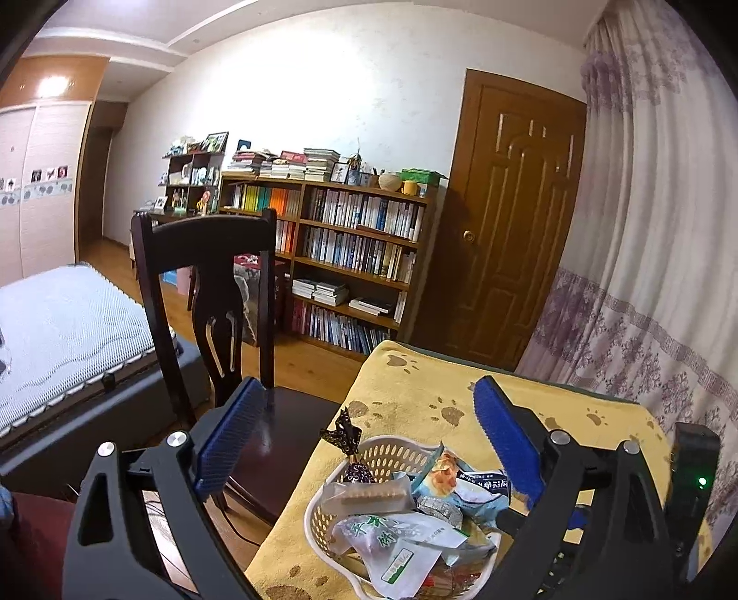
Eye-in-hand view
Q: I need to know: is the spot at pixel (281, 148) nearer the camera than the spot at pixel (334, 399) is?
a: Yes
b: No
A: b: No
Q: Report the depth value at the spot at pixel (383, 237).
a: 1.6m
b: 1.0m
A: a: 1.6m
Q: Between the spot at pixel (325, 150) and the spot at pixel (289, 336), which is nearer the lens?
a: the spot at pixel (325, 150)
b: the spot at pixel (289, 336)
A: a: the spot at pixel (325, 150)
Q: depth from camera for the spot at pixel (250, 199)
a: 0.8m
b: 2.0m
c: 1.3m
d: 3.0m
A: b: 2.0m
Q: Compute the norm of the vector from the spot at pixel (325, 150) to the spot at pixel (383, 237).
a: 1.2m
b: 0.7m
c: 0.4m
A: b: 0.7m
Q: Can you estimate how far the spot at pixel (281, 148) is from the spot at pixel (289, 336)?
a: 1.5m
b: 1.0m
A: a: 1.5m
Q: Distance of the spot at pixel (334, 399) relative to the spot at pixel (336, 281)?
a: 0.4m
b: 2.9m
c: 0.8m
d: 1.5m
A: c: 0.8m
